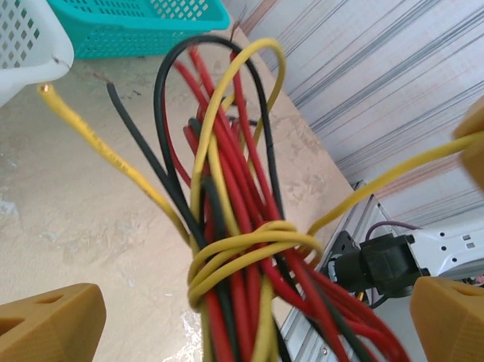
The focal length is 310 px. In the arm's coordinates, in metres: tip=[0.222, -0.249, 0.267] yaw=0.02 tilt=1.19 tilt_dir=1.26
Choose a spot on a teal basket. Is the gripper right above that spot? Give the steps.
Teal basket: at (106, 23)
Going straight down, the gripper lands at: (59, 356)
Gap right in the image ~ -0.075 m (measured in the arm's xy plane; from this camera angle, the point appears right of the landing spot)
Gap up in the image ~ 0.272 m
Image right, in the arm's axes = (cos(yaw), sin(yaw)) = (cos(0.02), sin(0.02)) = (1.000, 0.020)
Image up, in the arm's axes = (-sin(yaw), cos(yaw)) = (-0.020, 1.000)
Move = gap right * image right + gap up * image up = -0.075 * (1.000, 0.020) + 0.272 * (-0.020, 1.000) = (-0.080, 0.271) m
New position = tip + move = (0.222, -0.249) + (-0.080, 0.271) = (0.142, 0.022) m
Length of the move = sqrt((-0.080)**2 + 0.271**2) = 0.283 m
Lined up (within 0.02 m)? 0.283 >= 0.02, so no
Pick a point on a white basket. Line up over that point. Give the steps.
White basket: at (36, 47)
Going straight down, the gripper lands at: (59, 356)
Gap right in the image ~ -0.113 m
Gap up in the image ~ 0.217 m
Image right, in the arm's axes = (cos(yaw), sin(yaw)) = (cos(0.02), sin(0.02)) = (1.000, 0.020)
Image up, in the arm's axes = (-sin(yaw), cos(yaw)) = (-0.020, 1.000)
Move = gap right * image right + gap up * image up = -0.113 * (1.000, 0.020) + 0.217 * (-0.020, 1.000) = (-0.117, 0.215) m
New position = tip + move = (0.222, -0.249) + (-0.117, 0.215) = (0.105, -0.034) m
Length of the move = sqrt((-0.117)**2 + 0.215**2) = 0.245 m
Lined up before moving (within 0.02 m)? 0.245 >= 0.02, so no
